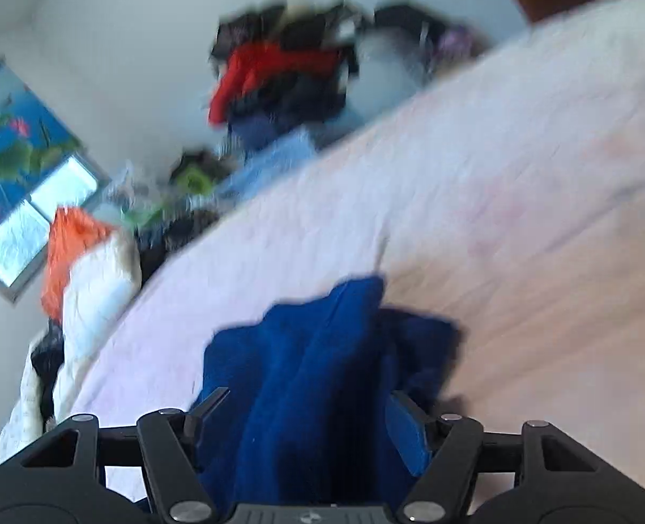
How much farther away does the point at [31, 403] sit than the point at [589, 139]?
(a) 47.7 inches
(b) 25.3 inches
=> b
Nearer to camera: the point at [507, 24], or the point at [98, 214]?
(a) the point at [98, 214]
(b) the point at [507, 24]
=> b
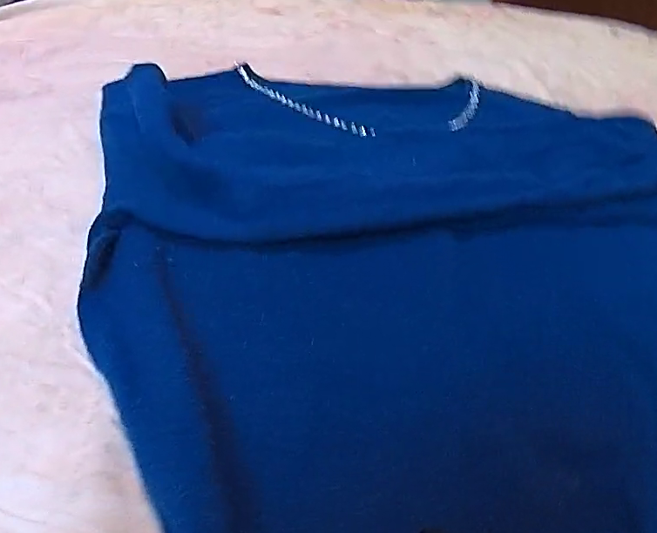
How much farther away does the point at [369, 218] sit than the point at [518, 475]?
(a) 2.3 inches
(b) 0.6 inches
(c) 4.5 inches
(d) 1.2 inches
=> c
Nearer to camera: the point at [561, 1], or the point at [490, 215]?
(a) the point at [561, 1]
(b) the point at [490, 215]
=> b
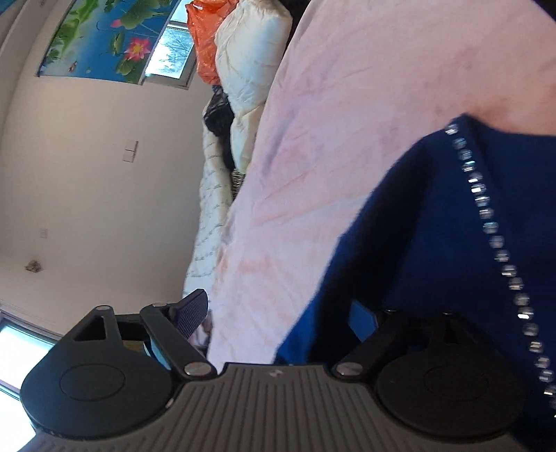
How much farther away does the point at [410, 88] sit than the point at [120, 320]?
(a) 0.6 inches
(b) 2.5 inches
(c) 1.3 inches
=> b
Nearer to camera: the point at [419, 31], or the point at [96, 291]?
(a) the point at [96, 291]
(b) the point at [419, 31]
=> b
